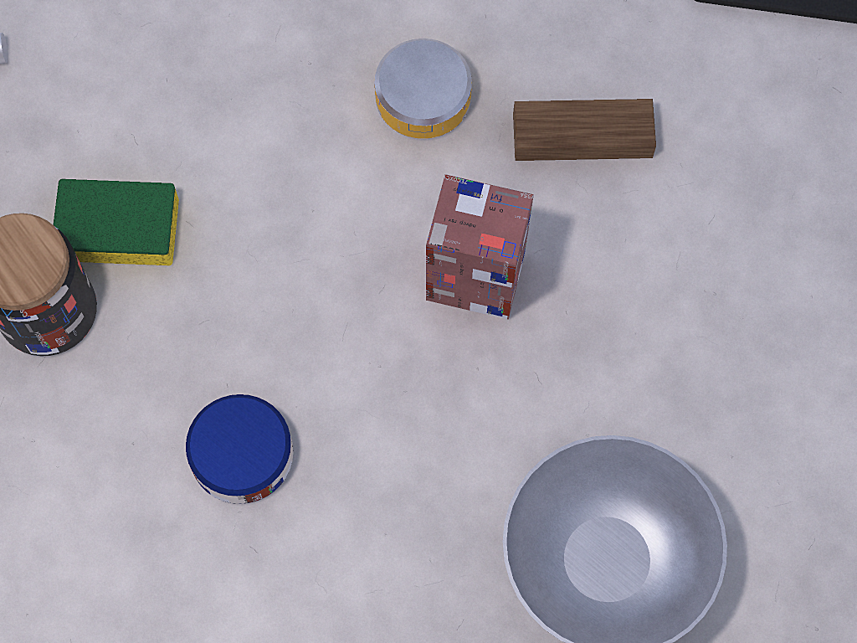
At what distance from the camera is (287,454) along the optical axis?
1.372 meters

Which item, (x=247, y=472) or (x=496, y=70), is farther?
(x=496, y=70)

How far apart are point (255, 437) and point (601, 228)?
1.154 feet

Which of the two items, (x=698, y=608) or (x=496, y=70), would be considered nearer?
(x=698, y=608)

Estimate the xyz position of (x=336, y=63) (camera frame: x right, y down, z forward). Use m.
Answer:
(-0.082, -0.232, 1.528)

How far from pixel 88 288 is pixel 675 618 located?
1.789 ft

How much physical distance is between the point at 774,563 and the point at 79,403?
586 millimetres

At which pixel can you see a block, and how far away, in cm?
(584, 130), 147.7 cm

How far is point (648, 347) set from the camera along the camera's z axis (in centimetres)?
143.8

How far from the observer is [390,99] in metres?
1.477

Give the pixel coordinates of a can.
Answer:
[423,88]

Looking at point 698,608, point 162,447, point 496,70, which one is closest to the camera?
point 698,608

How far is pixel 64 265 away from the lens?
4.371ft

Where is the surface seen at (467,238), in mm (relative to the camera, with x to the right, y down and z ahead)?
(30, -65, 1334)

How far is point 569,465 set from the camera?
136.5 centimetres

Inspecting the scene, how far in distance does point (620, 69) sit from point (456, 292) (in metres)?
0.274

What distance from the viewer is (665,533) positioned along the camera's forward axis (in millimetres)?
1374

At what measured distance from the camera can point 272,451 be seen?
137.0cm

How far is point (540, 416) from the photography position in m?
1.417
